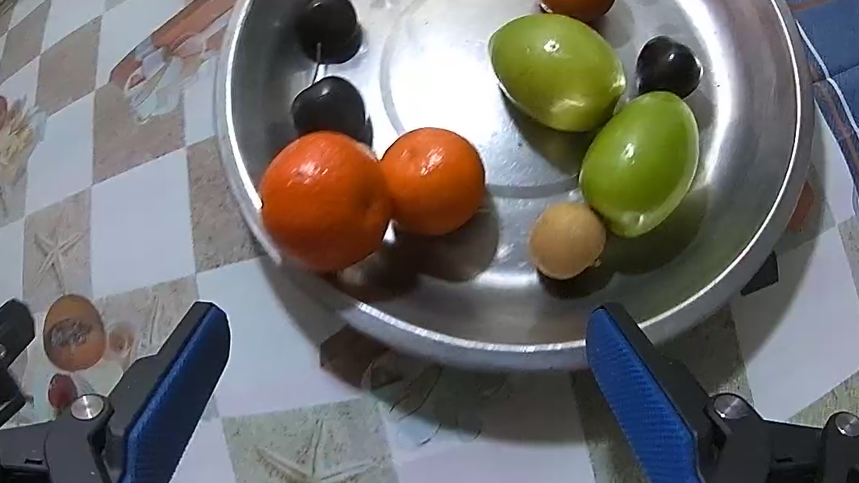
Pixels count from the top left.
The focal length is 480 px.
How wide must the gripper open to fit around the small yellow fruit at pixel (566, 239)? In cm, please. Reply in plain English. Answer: Something like 2.6 centimeters.
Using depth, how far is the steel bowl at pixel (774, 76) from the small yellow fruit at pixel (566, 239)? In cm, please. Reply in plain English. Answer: Somewhere around 10.8 centimeters.
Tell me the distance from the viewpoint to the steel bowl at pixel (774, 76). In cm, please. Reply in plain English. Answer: About 14.0 centimeters from the camera.
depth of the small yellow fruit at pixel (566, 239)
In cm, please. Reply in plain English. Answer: It's roughly 14.2 centimeters from the lens.
